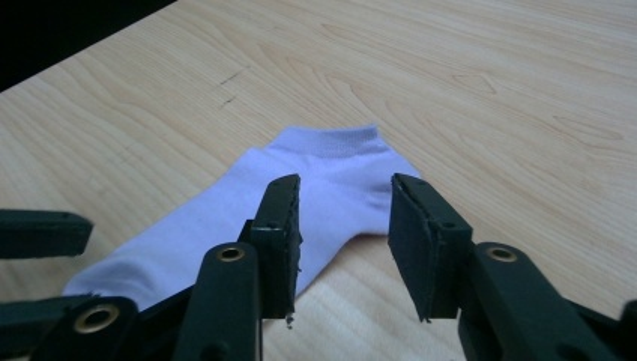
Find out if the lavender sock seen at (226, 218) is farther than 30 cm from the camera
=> no
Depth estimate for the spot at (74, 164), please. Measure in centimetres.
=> 21.1 cm
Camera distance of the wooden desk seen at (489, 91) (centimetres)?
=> 22.1 cm
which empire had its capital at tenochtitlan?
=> the aztec empire had its capital at tenochtitlan.
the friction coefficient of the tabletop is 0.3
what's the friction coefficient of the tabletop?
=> it's 0.3
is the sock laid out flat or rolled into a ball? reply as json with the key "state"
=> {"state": "laid out flat"}
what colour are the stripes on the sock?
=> the sock doesn't have stripes, it's a plain pale purple.
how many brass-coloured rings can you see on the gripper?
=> there are three brass-coloured rings visible on the gripper.
